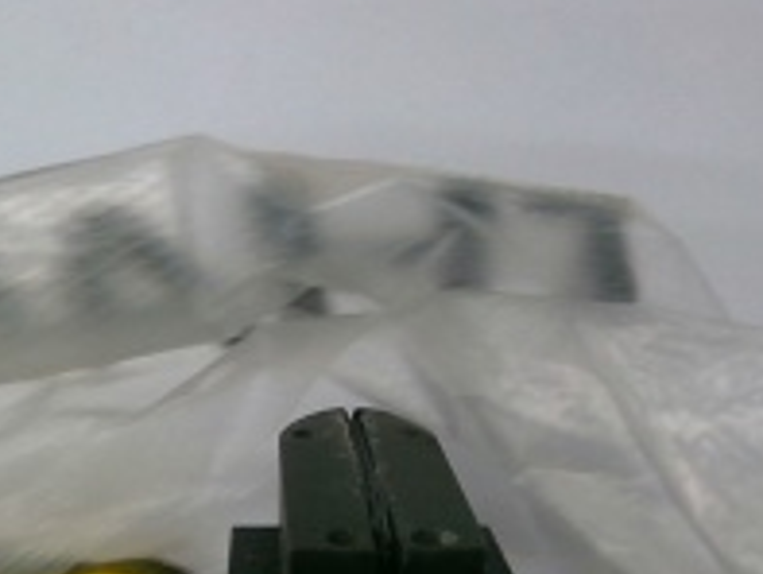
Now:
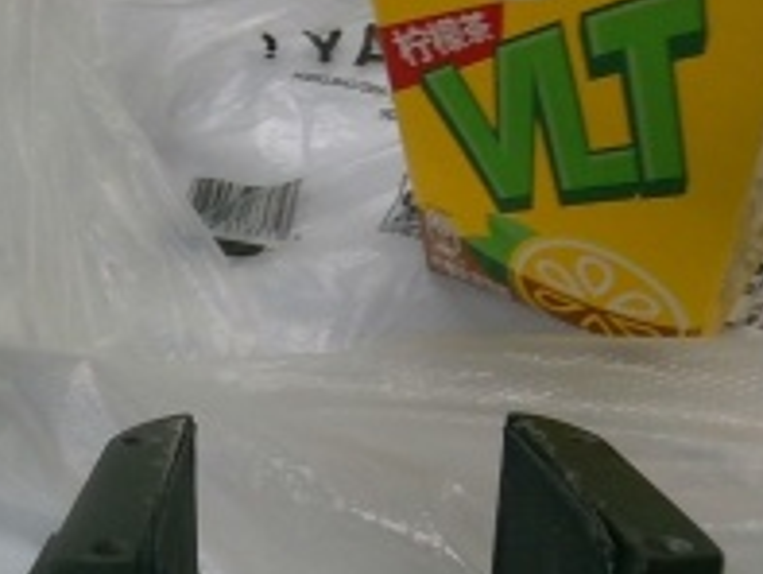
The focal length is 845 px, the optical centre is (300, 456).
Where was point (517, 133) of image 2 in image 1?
out of view
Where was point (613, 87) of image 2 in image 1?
out of view
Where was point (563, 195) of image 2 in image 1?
out of view
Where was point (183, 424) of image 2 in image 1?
on the gripper
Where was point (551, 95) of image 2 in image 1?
out of view
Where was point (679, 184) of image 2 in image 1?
out of view
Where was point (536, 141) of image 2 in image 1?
out of view
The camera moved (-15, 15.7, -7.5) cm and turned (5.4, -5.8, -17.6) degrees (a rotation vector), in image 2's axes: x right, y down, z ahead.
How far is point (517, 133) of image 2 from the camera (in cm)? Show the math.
Match in image 1: out of view, so can't triangulate
Depth by eye ≈ 13.9 cm
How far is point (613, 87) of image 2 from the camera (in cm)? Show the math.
Match in image 1: out of view, so can't triangulate
Depth by eye ≈ 12.1 cm
